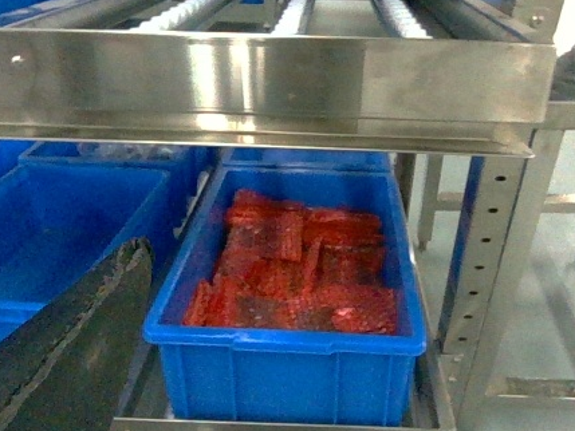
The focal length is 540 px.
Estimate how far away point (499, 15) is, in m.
0.550
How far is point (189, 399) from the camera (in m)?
0.710
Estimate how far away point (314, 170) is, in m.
1.083
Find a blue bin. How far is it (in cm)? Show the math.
Location: (244, 375)
Edge pixels: (161, 291), (418, 301)
Size in the image = √((418 − 161)² + (301 − 291)²) = 257 px
Actual size ≈ 34.6 cm
Distance from the camera = focal length × actual size / size in the image = 540 × 34.6 / 257 = 72.7 cm
